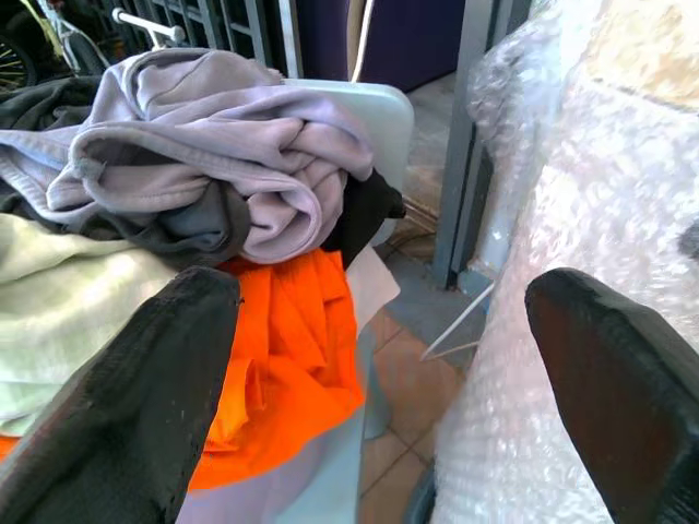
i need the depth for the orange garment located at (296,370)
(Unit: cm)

25.5 cm

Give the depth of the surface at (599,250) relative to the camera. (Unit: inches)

6.3 in

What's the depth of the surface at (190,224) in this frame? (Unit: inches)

9.7 in

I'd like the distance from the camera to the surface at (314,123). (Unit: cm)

29.4 cm

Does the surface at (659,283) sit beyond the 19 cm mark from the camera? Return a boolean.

false

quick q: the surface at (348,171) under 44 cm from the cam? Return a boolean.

true

